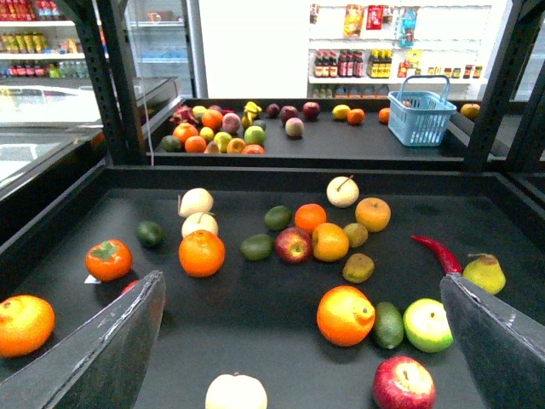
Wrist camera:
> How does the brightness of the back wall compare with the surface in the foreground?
The back wall is brightly lit, while the foreground surface is much darker.
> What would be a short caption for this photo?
Assorted produce on dark store shelving
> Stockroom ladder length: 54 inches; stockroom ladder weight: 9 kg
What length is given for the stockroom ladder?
54 inches
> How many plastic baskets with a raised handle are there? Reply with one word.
One
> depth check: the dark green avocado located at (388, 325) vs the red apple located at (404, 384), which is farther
The dark green avocado.
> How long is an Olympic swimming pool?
An Olympic swimming pool is 50 metres long.
